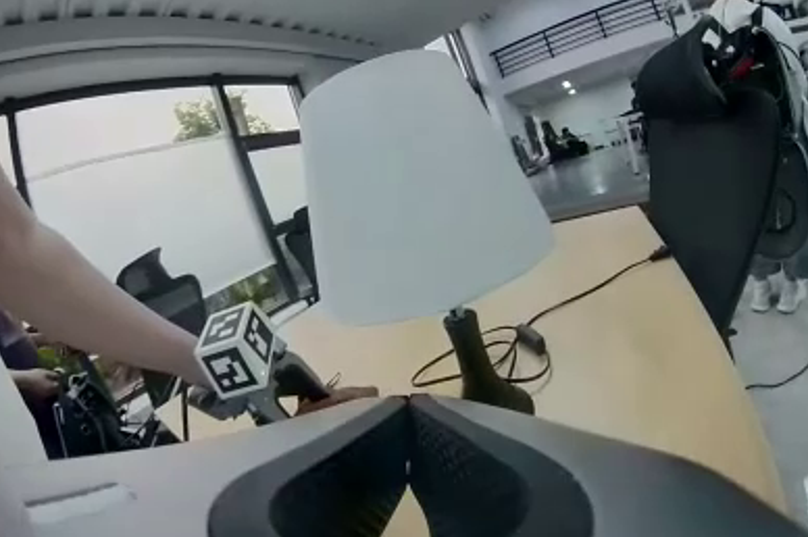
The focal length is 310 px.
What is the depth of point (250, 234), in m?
2.597
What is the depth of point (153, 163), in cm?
198.6
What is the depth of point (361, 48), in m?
3.426
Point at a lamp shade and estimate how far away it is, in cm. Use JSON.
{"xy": [415, 198], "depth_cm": 18.7}
